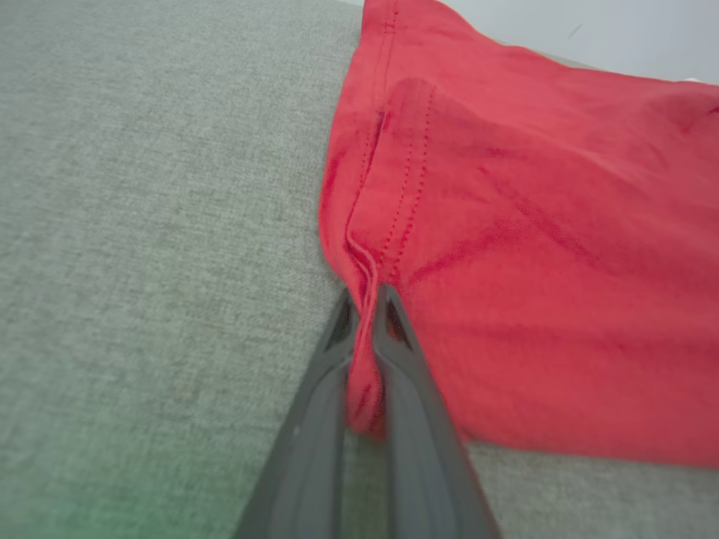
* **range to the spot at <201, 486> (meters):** 0.072
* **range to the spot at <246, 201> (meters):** 0.115
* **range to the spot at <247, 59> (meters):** 0.169
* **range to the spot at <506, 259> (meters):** 0.115
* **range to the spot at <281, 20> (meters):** 0.212
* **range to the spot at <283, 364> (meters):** 0.088
